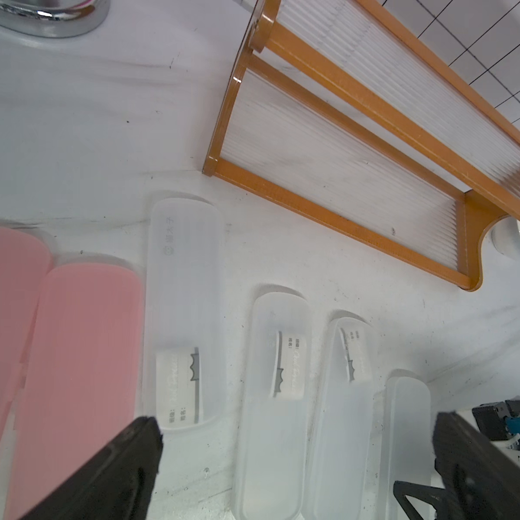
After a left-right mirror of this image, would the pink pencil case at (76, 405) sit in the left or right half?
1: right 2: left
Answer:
1
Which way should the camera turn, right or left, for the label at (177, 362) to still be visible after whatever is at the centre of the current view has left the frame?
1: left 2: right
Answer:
1
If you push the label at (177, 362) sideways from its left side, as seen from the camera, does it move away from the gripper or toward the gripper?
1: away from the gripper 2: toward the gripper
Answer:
2
